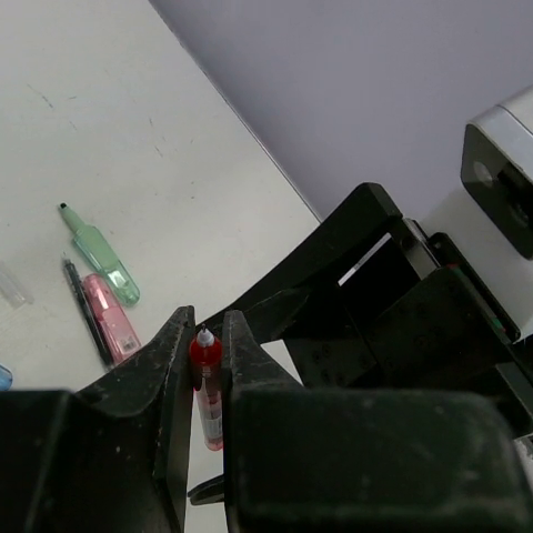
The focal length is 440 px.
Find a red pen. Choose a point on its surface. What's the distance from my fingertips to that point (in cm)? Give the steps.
Where the fingertips would meet: pixel (211, 319), depth ~ 14.9 cm
Red pen: pixel (122, 341), depth ~ 38.8 cm
Ahead = object depth - fingertip depth = 38.8 - 14.9 = 23.9 cm
Right of the fingertips ~ -8.7 cm
Down from the fingertips ~ 4.6 cm
Straight-line distance = sqrt(ahead**2 + right**2 + down**2) = sqrt(23.9**2 + (-8.7)**2 + 4.6**2) = 25.8 cm
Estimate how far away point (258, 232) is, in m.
0.58
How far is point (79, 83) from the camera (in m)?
0.49
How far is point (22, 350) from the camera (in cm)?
34.7
